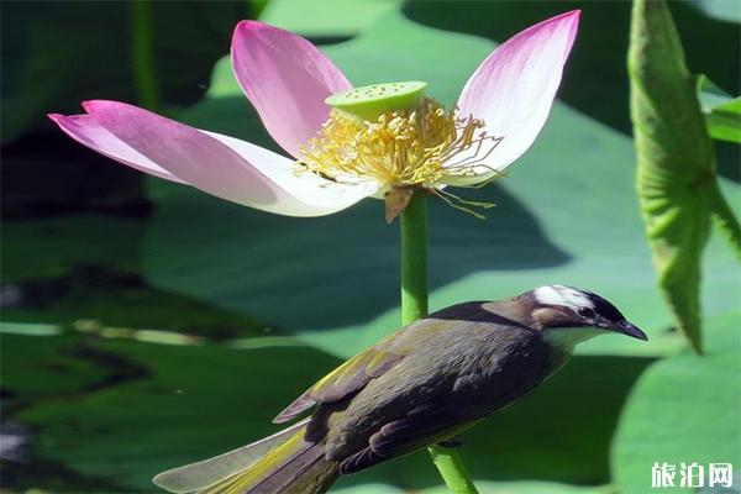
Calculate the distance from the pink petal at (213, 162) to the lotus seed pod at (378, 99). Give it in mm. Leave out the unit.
60
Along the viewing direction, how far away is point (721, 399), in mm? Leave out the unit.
945
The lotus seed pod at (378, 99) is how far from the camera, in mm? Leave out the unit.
746
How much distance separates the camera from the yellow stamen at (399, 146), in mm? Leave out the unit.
755
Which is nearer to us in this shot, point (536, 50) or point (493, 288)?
point (536, 50)
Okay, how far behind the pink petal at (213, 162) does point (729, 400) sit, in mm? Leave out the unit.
217
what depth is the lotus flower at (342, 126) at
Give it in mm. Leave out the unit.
772
